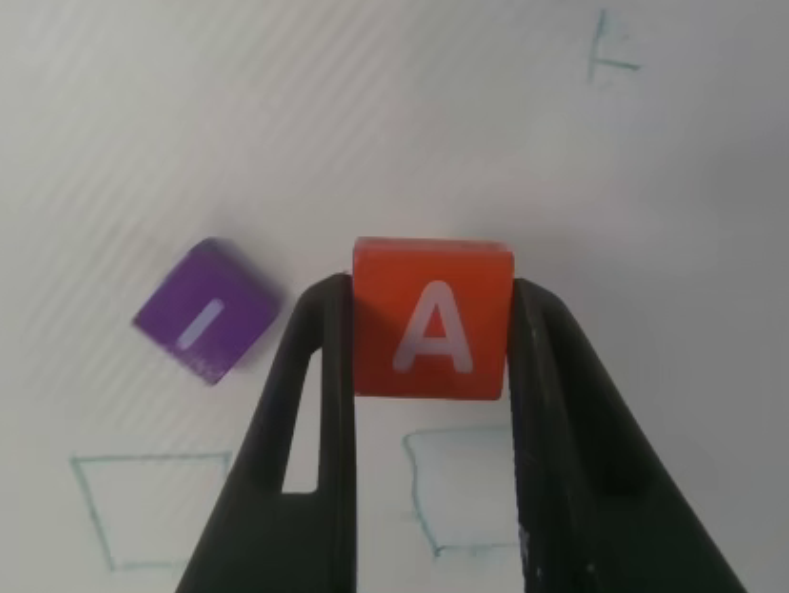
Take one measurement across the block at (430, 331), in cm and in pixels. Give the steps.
Real size ≈ 3.1 cm
Opposite edges: (428, 398), (434, 240)
Size in pixels = sqrt((434 - 428)^2 + (398 - 240)^2) = 158 px
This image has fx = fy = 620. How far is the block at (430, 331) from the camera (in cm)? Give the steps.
Distance from the camera = focal length * real size / size in pixels = 620 * 3.1 / 158 = 12.2 cm
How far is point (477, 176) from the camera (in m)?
0.175
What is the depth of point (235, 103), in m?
0.169
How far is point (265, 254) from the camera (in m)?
0.182
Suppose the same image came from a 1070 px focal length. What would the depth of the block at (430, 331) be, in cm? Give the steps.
Distance from the camera = focal length * real size / size in pixels = 1070 * 3.1 / 158 = 21.0 cm
